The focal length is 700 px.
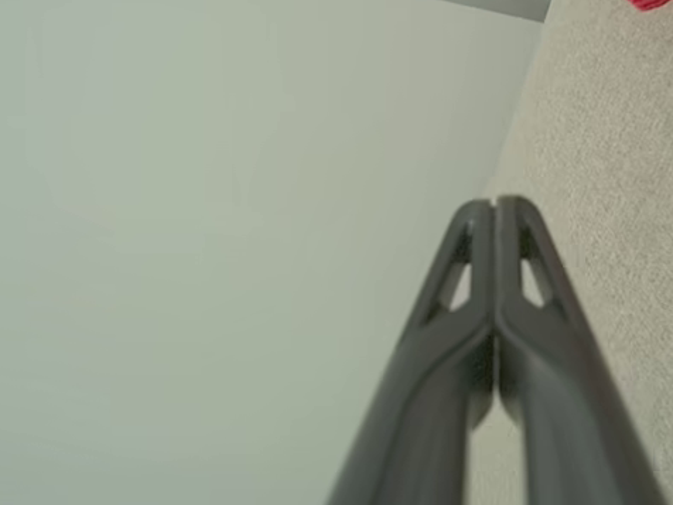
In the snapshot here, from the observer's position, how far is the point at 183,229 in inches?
37.40

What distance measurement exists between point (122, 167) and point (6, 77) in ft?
0.518

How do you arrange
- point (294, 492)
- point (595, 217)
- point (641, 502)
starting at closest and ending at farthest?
point (641, 502) < point (595, 217) < point (294, 492)

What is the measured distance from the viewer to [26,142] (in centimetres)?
88.2

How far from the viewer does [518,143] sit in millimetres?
455

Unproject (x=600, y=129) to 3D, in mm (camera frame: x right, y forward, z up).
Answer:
(123, 310, 57)

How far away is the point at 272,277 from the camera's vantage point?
38.98 inches

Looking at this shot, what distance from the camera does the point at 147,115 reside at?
854 millimetres

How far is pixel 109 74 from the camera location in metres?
0.825

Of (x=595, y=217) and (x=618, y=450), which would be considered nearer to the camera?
(x=618, y=450)

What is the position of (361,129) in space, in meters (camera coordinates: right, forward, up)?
(0.030, 0.849, 0.149)

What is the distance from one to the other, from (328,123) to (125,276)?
1.167 ft

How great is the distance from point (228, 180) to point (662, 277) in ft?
2.330

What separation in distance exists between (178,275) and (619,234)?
78.3 centimetres

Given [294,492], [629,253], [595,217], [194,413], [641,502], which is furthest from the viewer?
[294,492]

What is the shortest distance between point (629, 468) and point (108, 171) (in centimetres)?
90.0

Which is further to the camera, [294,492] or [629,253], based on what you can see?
[294,492]

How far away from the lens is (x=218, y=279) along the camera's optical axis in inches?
39.14

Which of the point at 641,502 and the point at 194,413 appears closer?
the point at 641,502

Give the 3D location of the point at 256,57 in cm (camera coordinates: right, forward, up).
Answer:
(-9.1, 80.3, 22.2)

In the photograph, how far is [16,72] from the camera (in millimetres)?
829

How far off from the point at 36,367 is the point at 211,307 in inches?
10.80

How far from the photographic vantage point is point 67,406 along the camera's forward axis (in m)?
1.145
